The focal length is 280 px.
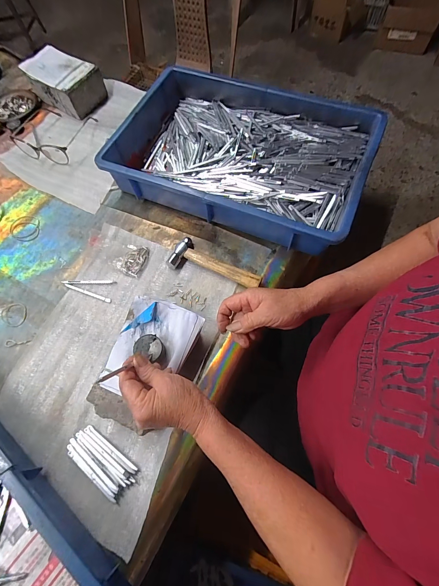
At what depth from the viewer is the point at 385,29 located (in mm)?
1320

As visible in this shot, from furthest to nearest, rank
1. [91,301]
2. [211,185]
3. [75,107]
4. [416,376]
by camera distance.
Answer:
[75,107], [211,185], [91,301], [416,376]

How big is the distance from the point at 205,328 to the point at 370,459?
26.2cm

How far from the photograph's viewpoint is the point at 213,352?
41.3 centimetres

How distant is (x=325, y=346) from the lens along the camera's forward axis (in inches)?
14.74

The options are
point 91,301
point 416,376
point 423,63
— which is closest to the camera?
point 416,376

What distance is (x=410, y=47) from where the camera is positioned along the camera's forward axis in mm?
1312

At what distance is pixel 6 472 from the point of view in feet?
0.926

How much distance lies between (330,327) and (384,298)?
117 millimetres

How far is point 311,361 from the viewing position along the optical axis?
38.8 centimetres

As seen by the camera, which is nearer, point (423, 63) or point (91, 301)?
point (91, 301)

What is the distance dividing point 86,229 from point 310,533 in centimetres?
53.6

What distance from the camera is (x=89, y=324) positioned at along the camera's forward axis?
0.432 meters

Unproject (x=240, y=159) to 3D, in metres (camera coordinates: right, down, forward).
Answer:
(0.037, -0.243, 0.522)

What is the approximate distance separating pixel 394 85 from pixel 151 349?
1623 mm

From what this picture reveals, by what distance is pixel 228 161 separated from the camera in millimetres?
523

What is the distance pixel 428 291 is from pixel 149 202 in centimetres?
45.8

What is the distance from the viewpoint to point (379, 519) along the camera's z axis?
20.6 cm

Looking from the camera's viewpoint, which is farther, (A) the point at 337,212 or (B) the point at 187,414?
(A) the point at 337,212

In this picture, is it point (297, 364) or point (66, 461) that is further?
point (297, 364)

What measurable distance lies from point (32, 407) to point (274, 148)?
56.6cm

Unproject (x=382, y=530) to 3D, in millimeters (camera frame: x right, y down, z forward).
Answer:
(121, 178, 204)

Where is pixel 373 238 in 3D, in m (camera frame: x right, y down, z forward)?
(0.640, -0.224, 1.191)
